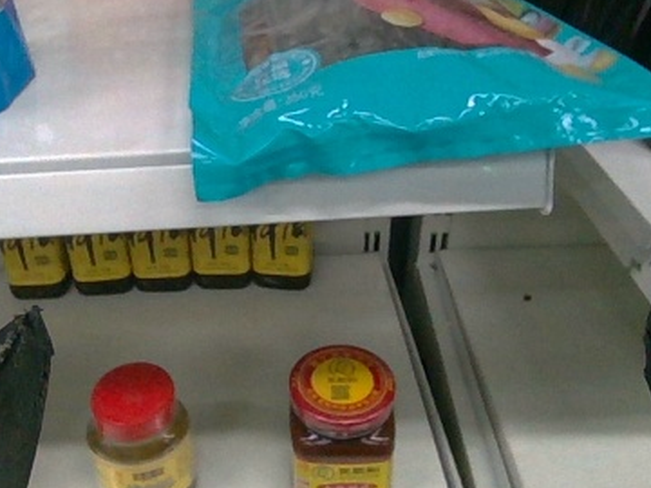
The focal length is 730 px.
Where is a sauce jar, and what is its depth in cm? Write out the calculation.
Pixel: (342, 389)
Edges: (292, 432), (395, 432)
Span in pixels = 395 − 292 = 103 px
Real span ≈ 6.7 cm
Depth = focal length × real span / span in pixels = 730 × 6.7 / 103 = 47.5 cm
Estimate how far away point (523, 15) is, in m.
0.39
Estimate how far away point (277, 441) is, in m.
0.57
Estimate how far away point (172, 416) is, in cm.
47.8
